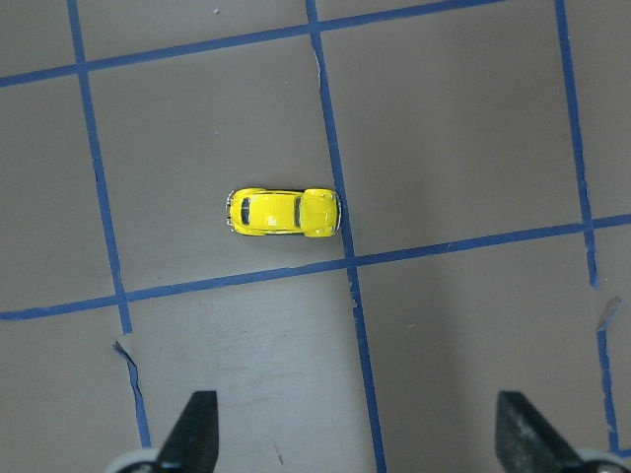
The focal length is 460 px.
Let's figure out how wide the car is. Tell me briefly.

My estimate is 4.2 centimetres.

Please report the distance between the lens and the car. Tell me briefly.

I'd estimate 43.0 centimetres.

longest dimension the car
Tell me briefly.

My estimate is 11.1 centimetres.

